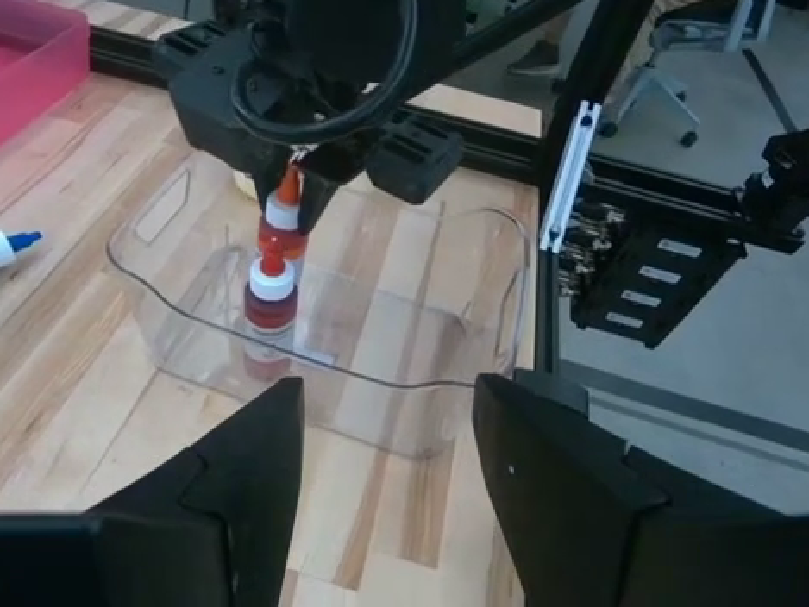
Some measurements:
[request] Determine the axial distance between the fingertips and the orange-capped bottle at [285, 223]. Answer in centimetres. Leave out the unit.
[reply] 26.0
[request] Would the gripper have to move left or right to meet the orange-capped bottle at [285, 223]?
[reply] left
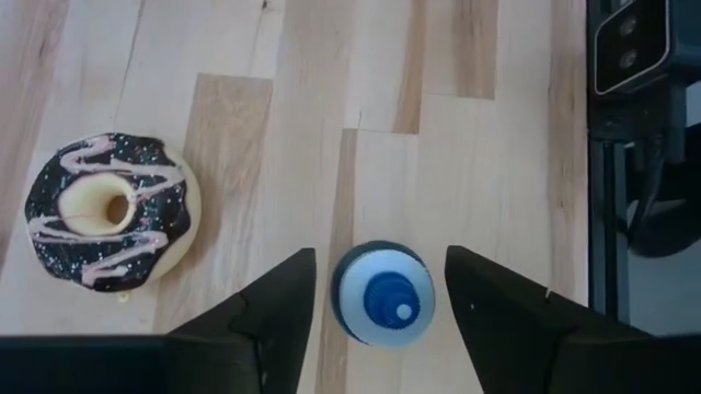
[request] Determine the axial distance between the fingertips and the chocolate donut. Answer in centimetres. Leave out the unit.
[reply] 6.7
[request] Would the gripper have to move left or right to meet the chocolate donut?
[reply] left
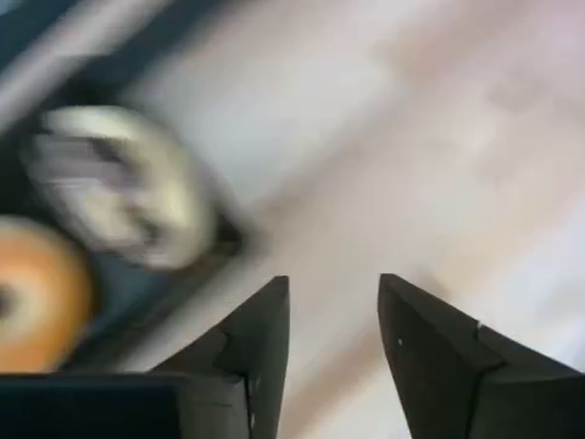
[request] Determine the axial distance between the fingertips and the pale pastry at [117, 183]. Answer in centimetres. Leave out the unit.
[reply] 6.3
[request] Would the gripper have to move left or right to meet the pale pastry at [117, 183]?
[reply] left
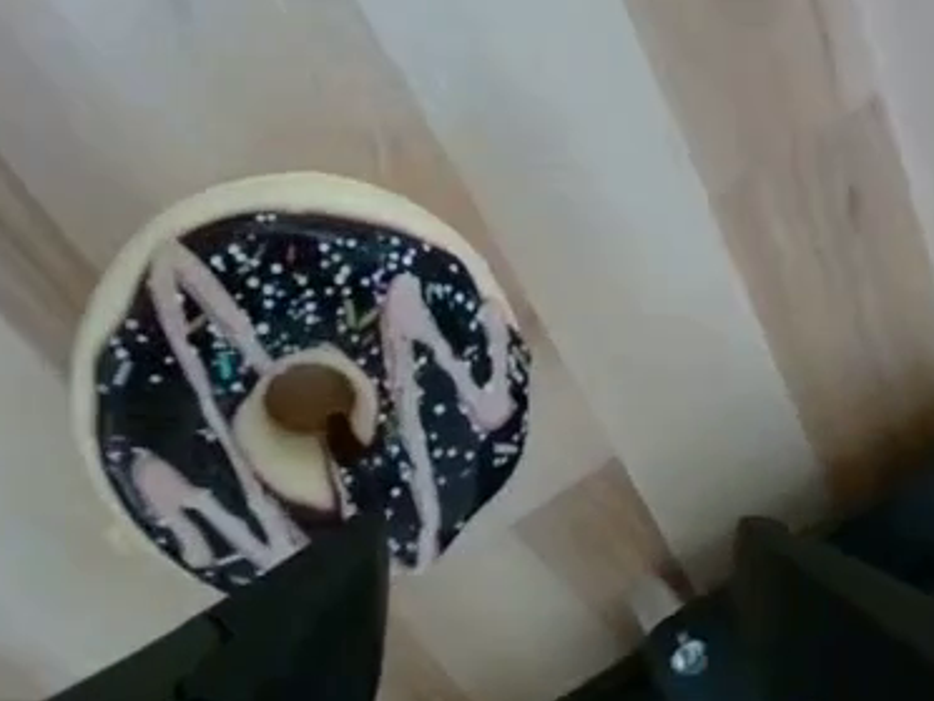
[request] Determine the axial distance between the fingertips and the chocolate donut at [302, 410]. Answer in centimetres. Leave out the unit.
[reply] 4.7
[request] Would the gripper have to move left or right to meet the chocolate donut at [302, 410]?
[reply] left
